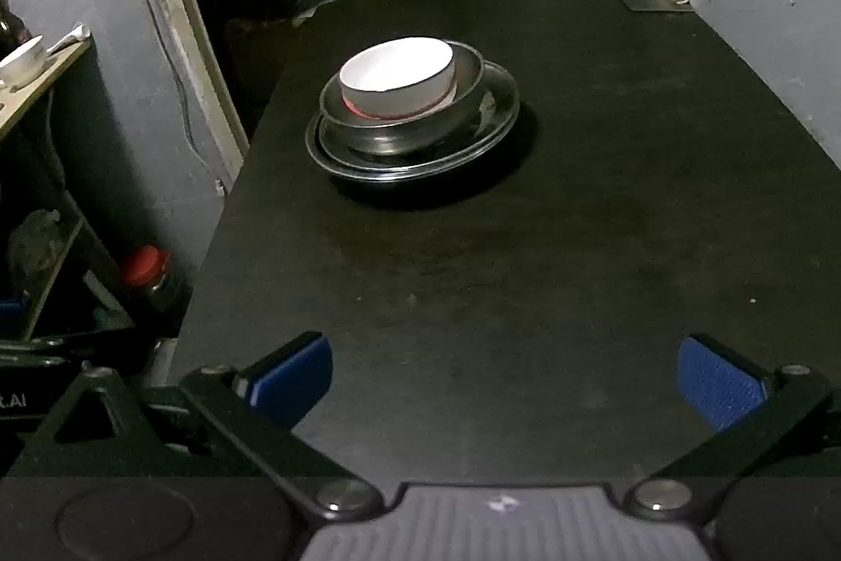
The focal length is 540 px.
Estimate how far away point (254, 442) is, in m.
0.06
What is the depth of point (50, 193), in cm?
94.5
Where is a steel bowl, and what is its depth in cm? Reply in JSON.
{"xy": [374, 136], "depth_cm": 36.1}
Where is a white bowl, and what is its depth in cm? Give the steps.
Location: (402, 76)
Opposite edges: (342, 92), (453, 65)
Apparent size = √((453 - 342)² + (92 - 65)²) = 114 px
Actual size ≈ 8.1 cm
Distance = focal length × actual size / apparent size = 540 × 8.1 / 114 = 38.4 cm
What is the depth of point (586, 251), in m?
0.33
